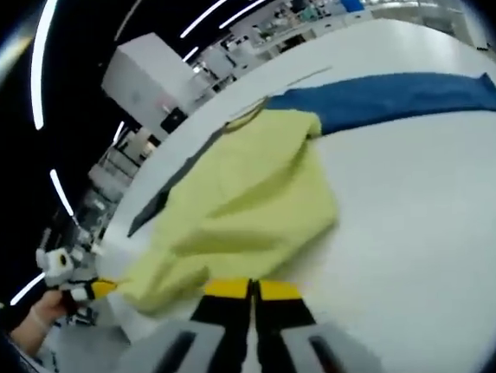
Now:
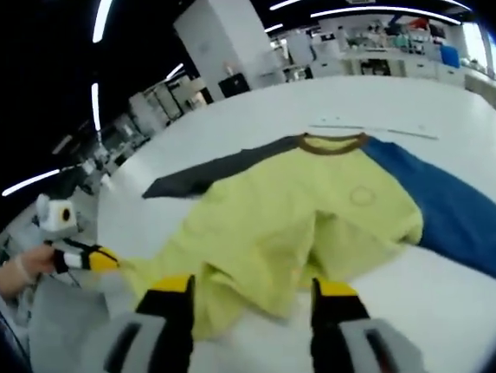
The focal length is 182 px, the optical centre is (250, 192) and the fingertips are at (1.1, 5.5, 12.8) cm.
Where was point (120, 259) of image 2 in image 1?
[117, 281]
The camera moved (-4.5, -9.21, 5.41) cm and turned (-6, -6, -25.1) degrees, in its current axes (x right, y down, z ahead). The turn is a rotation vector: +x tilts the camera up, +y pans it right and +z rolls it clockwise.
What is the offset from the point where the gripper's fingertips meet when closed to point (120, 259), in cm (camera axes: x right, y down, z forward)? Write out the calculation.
In image 1: (117, 281)
Lens distortion: too large to triangulate
Estimated depth ≈ 22.7 cm
Right of the camera ≈ -21.2 cm
Down from the camera ≈ 11.0 cm
From the fingertips = (right, down, depth) − fingertips = (-21.2, 11.0, 22.7) − (1.1, 5.5, 12.8) = (-22.3, 5.5, 9.9) cm
Would closing now pinch that exact spot? no
